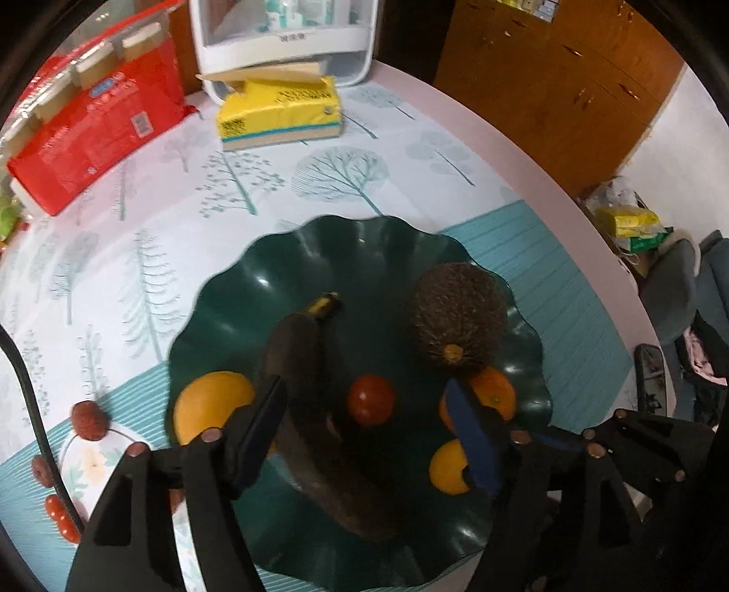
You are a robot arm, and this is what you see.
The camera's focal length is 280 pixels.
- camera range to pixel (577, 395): 7 in
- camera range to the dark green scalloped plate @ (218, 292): 6 in
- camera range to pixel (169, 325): 7 in
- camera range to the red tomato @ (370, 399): 5 in
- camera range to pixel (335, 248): 7 in
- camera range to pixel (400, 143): 11 in
